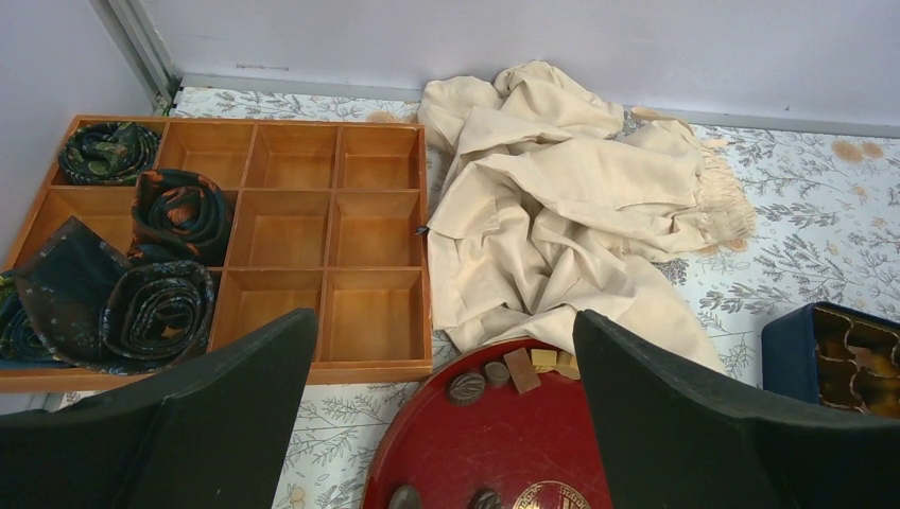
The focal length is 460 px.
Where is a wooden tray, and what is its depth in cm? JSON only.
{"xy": [364, 267], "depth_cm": 39.4}
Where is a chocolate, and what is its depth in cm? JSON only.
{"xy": [467, 386], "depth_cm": 38.4}
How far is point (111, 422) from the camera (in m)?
0.060
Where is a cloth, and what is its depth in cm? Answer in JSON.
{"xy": [107, 153], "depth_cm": 39.3}
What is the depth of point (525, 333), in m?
0.390
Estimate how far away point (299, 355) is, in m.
0.135
